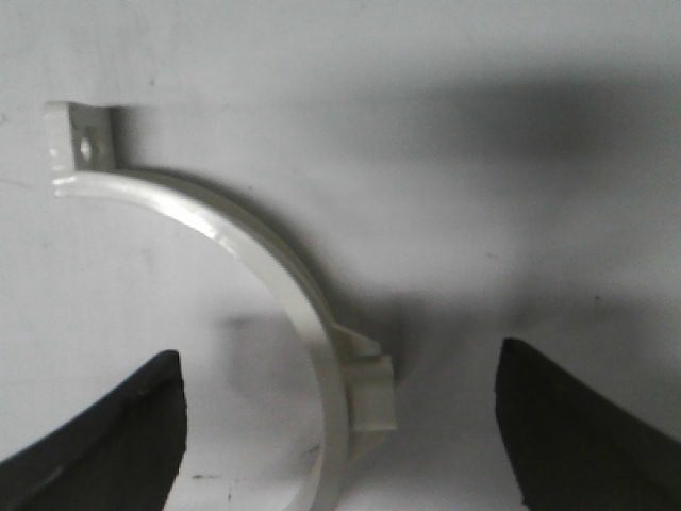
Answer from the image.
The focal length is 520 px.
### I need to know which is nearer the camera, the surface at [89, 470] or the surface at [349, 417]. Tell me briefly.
The surface at [89, 470], by the look of it.

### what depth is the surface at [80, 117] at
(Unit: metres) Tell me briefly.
0.126 meters or so.

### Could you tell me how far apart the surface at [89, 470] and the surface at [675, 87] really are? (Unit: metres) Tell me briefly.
About 0.154 meters.

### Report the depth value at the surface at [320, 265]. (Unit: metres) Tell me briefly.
Maybe 0.143 meters.

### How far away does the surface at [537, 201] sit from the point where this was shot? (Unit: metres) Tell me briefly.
I'd say 0.141 meters.

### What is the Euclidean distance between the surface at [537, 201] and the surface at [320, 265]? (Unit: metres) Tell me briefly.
Estimated: 0.061 meters.

